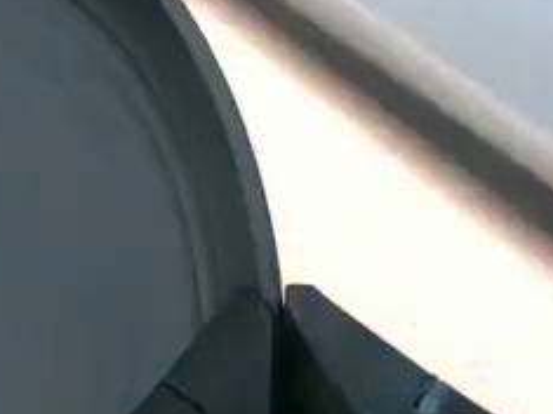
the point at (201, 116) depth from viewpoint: 126 millimetres
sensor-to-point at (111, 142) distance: 131 millimetres
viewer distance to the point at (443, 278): 292 millimetres
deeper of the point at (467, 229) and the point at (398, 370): the point at (467, 229)
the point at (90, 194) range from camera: 130 millimetres
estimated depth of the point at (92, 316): 127 millimetres
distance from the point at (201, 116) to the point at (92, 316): 38 millimetres
